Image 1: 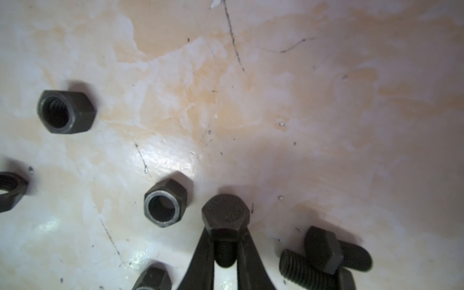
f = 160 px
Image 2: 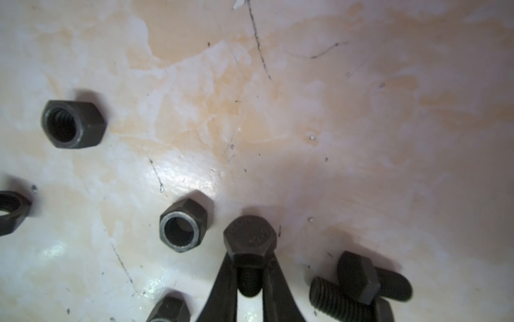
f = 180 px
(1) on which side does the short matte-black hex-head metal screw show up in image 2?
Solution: right
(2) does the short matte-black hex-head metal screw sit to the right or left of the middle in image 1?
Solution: right
